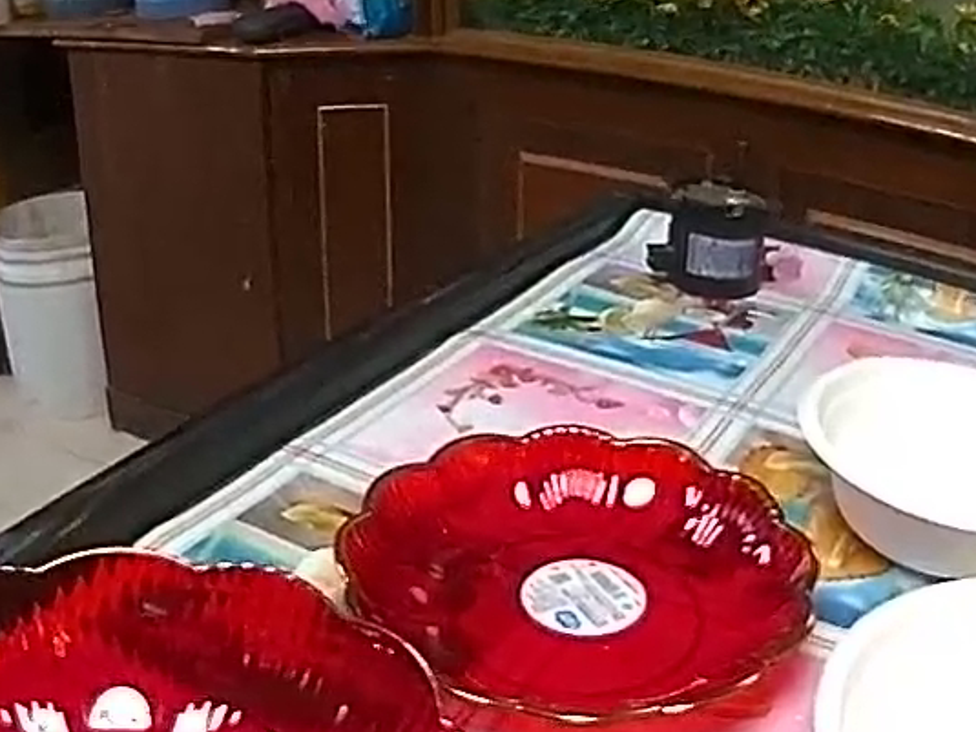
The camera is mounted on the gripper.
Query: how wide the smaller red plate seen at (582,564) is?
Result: approximately 16.0cm
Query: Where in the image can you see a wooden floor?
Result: no wooden floor in this image
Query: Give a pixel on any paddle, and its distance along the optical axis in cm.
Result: no paddle in view
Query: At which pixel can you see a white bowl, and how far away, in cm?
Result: (955,466), 44.0cm
